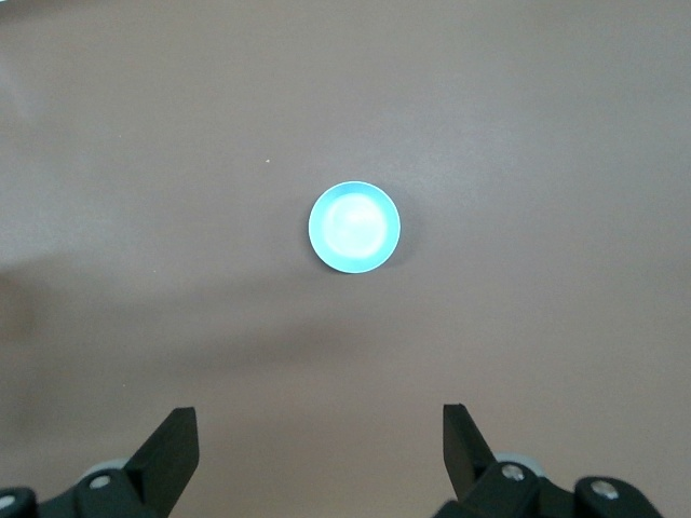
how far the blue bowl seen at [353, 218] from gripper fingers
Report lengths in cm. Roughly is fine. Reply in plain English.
The distance from the fingertips to the blue bowl seen at [353, 218] is 44 cm.
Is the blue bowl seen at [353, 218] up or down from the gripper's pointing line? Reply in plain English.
For pointing at the blue bowl seen at [353, 218], the required vertical shift in the gripper frame is up.
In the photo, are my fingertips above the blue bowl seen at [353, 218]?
No.
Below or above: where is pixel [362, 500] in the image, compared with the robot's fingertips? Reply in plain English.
In the image, pixel [362, 500] is below the robot's fingertips.
